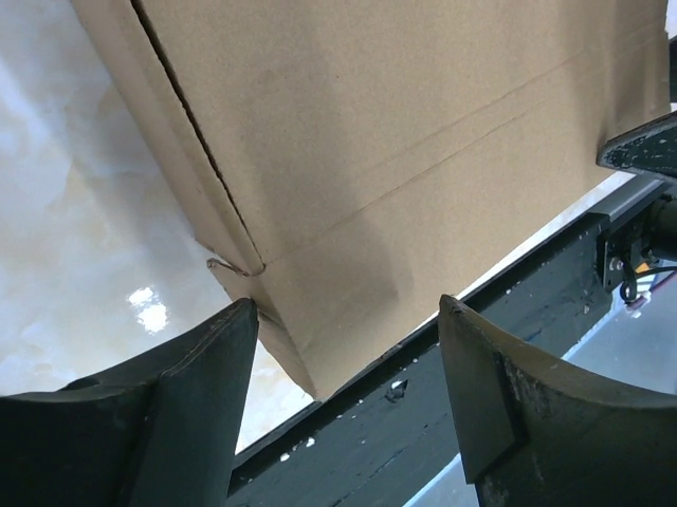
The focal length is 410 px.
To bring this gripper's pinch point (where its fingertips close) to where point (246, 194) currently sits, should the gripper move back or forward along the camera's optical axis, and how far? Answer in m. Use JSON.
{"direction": "back", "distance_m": 0.035}

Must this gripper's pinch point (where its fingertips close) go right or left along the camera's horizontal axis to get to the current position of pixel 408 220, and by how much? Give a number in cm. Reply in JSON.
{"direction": "right", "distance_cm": 2.3}

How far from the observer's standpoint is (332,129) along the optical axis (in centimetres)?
12.5

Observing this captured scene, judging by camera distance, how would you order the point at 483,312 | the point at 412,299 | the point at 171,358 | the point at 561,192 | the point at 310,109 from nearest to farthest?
the point at 171,358 → the point at 310,109 → the point at 412,299 → the point at 561,192 → the point at 483,312

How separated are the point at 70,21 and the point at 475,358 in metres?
0.16

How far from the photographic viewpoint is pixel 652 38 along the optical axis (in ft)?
0.72

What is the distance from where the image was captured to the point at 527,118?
176 mm

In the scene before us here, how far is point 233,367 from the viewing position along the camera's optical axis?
4.59 inches

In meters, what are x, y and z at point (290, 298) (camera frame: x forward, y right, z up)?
(0.129, -0.017, -0.014)

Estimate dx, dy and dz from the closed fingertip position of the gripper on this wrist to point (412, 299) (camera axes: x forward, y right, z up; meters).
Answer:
(0.013, 0.026, 0.001)

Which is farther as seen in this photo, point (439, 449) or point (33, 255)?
point (439, 449)

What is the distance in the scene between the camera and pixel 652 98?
0.24 metres

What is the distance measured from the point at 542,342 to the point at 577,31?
0.27m

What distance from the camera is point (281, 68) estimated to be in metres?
0.11

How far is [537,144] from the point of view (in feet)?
0.61

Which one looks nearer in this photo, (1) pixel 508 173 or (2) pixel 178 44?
(2) pixel 178 44

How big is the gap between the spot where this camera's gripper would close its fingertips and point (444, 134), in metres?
0.07

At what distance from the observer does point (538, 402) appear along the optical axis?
0.227 feet

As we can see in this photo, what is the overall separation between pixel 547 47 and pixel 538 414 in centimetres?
16.3

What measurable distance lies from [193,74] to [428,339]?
9.22 inches

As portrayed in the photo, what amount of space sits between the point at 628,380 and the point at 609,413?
60.6cm

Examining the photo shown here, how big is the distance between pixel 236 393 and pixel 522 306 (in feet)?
0.92

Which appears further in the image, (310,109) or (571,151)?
(571,151)

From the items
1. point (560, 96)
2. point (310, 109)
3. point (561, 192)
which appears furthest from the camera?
point (561, 192)

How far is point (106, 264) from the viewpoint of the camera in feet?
0.52

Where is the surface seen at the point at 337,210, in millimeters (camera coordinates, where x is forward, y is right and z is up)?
(132, -2, 14)

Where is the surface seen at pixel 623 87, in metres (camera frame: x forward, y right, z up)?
(0.215, 0.147, 0.088)
